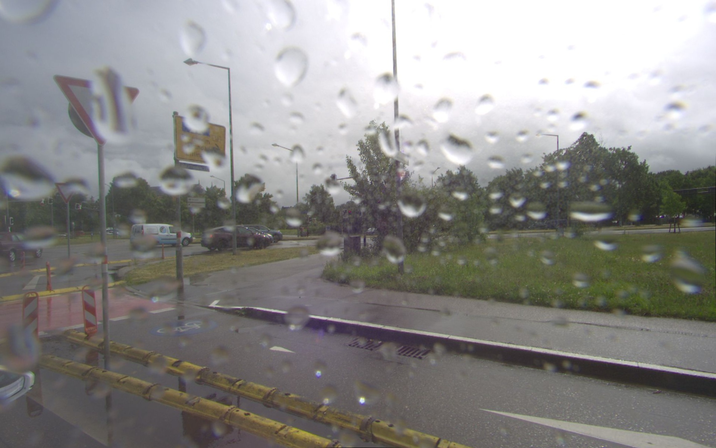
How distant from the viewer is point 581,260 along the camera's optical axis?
38.4ft

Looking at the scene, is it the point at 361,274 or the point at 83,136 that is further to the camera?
the point at 361,274

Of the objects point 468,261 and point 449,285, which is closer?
point 449,285

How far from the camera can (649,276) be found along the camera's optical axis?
7.89 meters

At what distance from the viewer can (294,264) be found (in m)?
14.8

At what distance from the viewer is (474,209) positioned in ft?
77.1

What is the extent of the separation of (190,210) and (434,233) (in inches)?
1399

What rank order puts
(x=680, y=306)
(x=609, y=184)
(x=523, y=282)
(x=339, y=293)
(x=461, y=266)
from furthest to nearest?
(x=609, y=184)
(x=461, y=266)
(x=339, y=293)
(x=523, y=282)
(x=680, y=306)

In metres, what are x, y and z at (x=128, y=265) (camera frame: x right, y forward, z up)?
(-9.60, 15.25, -1.40)

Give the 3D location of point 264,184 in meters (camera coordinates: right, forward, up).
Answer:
(-16.05, 62.34, 7.55)

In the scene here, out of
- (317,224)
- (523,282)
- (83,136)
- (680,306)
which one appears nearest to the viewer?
(83,136)

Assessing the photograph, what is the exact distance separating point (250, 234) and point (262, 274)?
1438 centimetres

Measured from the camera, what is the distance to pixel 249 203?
60.2 m

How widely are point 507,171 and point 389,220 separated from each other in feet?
180

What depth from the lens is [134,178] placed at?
15.1 feet

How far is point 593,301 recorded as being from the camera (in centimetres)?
600

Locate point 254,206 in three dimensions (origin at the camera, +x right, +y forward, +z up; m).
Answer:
(-17.05, 60.15, 3.87)

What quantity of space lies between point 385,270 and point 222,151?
5760 millimetres

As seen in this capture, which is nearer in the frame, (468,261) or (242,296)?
(242,296)

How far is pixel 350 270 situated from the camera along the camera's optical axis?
32.4ft

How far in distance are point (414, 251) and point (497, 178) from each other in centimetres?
6564

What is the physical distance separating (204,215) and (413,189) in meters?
58.9

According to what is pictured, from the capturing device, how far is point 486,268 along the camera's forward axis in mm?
10151
